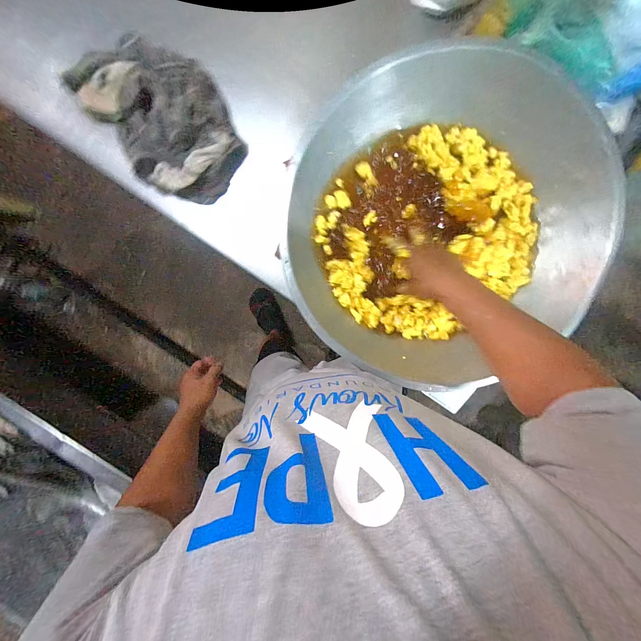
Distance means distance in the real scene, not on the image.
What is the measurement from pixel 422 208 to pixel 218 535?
498 millimetres

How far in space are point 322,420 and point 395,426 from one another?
7.8 cm

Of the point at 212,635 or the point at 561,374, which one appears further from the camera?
the point at 561,374

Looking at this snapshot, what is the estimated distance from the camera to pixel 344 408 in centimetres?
31.2

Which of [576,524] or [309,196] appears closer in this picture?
[576,524]

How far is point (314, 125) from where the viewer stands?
0.376 metres

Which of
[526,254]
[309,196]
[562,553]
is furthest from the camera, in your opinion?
[526,254]

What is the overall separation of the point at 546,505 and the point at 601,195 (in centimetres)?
44.6

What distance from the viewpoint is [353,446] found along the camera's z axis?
10.30 inches

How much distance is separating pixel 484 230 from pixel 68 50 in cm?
84.6

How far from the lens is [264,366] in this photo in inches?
28.42

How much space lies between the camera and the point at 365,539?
175mm

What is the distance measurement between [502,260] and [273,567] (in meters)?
0.524

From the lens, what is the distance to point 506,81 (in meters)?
0.417

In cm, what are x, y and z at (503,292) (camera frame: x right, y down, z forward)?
(32.1, -5.0, 48.8)

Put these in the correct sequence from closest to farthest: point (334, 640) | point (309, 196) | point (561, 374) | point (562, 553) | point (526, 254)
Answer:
1. point (334, 640)
2. point (562, 553)
3. point (561, 374)
4. point (309, 196)
5. point (526, 254)

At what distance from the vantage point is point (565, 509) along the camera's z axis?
0.596 ft

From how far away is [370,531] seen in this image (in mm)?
181

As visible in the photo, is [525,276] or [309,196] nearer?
[309,196]

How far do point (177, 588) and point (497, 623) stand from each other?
0.552 ft

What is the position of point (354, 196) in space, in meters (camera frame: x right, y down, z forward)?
(0.057, -0.209, 0.464)

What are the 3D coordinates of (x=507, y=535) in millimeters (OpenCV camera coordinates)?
(111, 126, 165)

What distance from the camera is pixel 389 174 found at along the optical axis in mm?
462
